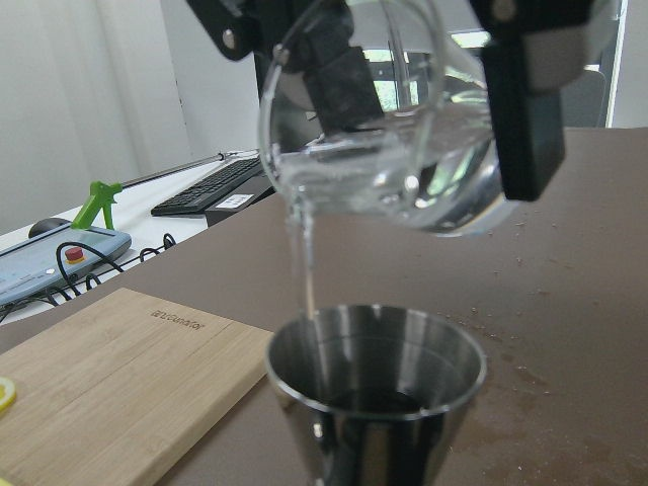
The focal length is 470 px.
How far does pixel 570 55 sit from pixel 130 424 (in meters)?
0.360

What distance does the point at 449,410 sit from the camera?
100mm

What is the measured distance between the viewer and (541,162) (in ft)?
0.333

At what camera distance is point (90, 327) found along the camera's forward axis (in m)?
0.473

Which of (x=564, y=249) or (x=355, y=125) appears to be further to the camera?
(x=564, y=249)

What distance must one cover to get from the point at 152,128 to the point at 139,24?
46.5cm

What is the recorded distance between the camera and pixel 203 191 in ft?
3.909

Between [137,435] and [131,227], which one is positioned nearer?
[137,435]

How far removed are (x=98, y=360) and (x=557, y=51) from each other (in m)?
0.437

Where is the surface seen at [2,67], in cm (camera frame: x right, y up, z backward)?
(-148.8, 82.5, -216.1)

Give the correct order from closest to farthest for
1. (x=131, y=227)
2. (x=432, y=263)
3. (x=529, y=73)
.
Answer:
1. (x=529, y=73)
2. (x=432, y=263)
3. (x=131, y=227)

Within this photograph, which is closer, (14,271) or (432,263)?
(432,263)

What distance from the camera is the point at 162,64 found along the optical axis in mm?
2153

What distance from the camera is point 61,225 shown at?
1.044 meters

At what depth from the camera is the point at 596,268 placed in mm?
520

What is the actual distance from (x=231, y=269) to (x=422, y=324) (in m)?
0.500

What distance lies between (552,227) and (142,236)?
791 mm

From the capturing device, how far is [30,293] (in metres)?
0.770

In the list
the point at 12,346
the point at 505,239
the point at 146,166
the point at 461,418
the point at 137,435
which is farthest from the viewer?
the point at 146,166

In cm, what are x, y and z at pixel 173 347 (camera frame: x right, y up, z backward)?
(-13.7, -9.3, -42.8)

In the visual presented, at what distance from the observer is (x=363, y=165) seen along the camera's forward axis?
106mm

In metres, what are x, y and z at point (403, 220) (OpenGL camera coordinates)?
(0.018, 0.006, -0.109)

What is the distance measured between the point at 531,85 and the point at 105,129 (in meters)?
2.663
